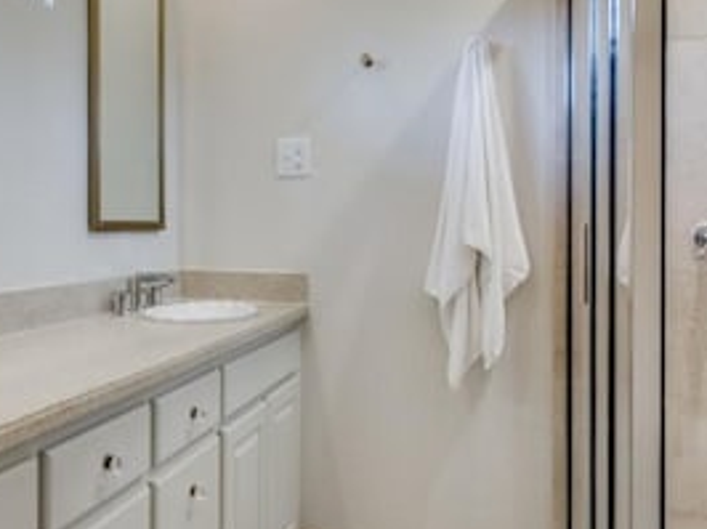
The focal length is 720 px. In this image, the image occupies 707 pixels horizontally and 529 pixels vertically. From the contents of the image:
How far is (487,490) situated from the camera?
7.82ft

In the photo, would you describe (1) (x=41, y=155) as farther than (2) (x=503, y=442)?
No

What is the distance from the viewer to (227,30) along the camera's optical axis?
2532mm

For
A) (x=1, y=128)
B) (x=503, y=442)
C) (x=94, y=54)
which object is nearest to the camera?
(x=1, y=128)

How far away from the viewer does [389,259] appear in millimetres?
2442

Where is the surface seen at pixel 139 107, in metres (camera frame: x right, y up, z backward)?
(-0.72, 0.52, -2.28)

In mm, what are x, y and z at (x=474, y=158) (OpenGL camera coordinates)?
(331, 316, -2216)

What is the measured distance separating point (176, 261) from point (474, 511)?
4.20 feet

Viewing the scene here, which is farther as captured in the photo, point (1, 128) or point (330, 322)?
point (330, 322)

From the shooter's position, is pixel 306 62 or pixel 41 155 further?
pixel 306 62

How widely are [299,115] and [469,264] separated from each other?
30.3 inches

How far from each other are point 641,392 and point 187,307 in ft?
4.88

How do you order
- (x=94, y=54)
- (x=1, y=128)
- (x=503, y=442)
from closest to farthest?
(x=1, y=128) → (x=94, y=54) → (x=503, y=442)

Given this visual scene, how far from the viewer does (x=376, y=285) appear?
2.45 m

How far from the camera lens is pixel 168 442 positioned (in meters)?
1.49

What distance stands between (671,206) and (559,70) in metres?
1.12

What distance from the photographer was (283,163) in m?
2.50

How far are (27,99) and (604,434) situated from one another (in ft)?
5.12

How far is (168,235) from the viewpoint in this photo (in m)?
2.49

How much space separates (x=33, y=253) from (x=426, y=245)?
123 centimetres

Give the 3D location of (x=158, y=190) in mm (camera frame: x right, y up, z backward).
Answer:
(-685, 260, -2404)

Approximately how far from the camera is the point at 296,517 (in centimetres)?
246

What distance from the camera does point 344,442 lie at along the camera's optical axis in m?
2.48
